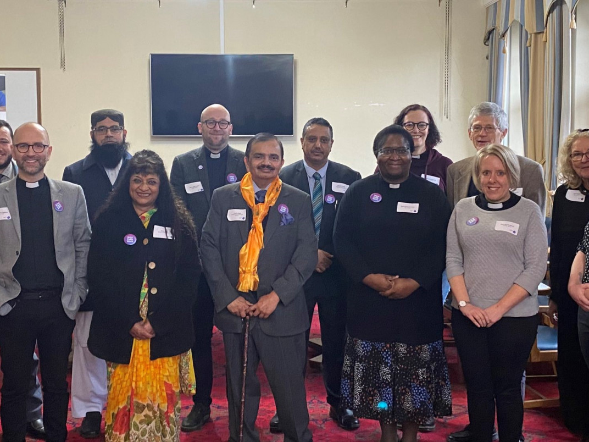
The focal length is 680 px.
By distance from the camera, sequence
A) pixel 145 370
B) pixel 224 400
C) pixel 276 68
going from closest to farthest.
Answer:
pixel 145 370 → pixel 224 400 → pixel 276 68

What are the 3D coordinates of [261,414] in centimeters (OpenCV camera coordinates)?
(-18, 108, 380)

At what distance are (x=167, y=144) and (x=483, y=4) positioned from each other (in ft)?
12.6

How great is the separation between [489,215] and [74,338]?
2283 millimetres

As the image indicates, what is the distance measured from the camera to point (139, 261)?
294cm

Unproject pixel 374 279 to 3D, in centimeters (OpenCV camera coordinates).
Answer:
(36, 26, 302)

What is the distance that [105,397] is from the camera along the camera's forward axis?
3653 millimetres

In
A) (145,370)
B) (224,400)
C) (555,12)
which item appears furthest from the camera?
(555,12)

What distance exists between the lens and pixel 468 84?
7666mm

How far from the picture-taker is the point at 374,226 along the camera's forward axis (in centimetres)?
310

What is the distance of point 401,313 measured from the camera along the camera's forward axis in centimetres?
302

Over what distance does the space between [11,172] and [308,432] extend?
194cm

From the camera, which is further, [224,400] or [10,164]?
[224,400]

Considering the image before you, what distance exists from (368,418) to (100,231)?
1476mm

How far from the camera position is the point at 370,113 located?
7.66m

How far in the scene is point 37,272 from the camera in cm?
301

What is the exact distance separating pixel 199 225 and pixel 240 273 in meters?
0.77

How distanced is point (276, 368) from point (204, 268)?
0.56 meters

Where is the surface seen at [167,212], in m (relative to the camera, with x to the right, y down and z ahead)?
(-0.56, -0.04, 3.02)

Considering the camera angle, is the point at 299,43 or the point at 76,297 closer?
the point at 76,297

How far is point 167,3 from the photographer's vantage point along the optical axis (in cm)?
747

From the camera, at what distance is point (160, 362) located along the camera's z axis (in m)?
3.01

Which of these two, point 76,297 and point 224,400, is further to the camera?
point 224,400
